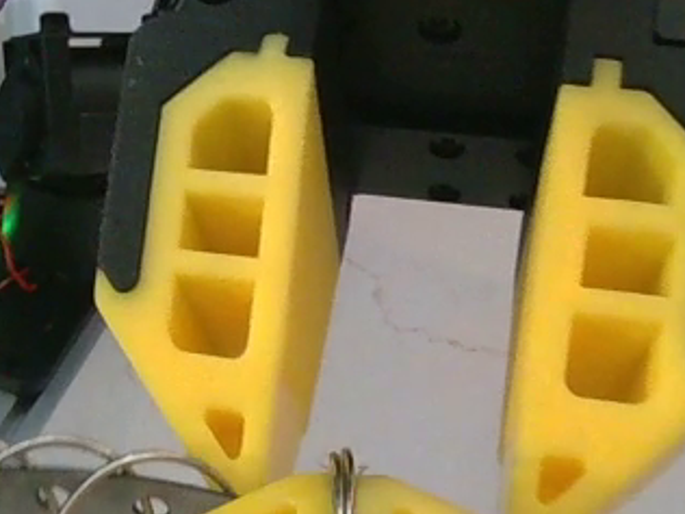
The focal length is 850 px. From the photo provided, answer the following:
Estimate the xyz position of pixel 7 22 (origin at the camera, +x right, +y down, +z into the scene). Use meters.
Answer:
(-0.155, -0.109, 0.387)

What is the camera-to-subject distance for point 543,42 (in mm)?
130

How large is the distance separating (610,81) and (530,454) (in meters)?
0.047

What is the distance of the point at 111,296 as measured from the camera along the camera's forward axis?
11.0 cm

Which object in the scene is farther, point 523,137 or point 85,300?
point 85,300

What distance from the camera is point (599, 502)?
0.327 feet

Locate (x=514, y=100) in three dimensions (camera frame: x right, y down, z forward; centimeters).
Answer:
(2.9, -2.7, 14.3)

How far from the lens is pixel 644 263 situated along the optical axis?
0.107 meters

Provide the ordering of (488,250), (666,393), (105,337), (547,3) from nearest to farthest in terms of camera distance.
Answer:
1. (666,393)
2. (547,3)
3. (105,337)
4. (488,250)

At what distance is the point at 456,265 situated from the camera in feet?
1.946

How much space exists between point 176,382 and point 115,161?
0.101 feet

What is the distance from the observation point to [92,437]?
395 mm

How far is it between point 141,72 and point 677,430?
0.082m

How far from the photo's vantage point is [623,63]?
0.108 meters

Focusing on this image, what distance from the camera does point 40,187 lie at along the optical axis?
0.420 metres

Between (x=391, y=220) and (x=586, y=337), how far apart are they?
512 millimetres

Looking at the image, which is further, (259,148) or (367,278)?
(367,278)

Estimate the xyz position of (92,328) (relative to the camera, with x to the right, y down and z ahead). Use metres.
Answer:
(-0.132, 0.037, 0.448)

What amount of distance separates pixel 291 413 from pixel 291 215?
0.093ft

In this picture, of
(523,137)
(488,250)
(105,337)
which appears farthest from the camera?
(488,250)

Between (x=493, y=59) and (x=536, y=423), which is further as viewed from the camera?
(x=493, y=59)

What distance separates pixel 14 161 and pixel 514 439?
0.353 m

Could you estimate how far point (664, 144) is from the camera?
10.5 centimetres
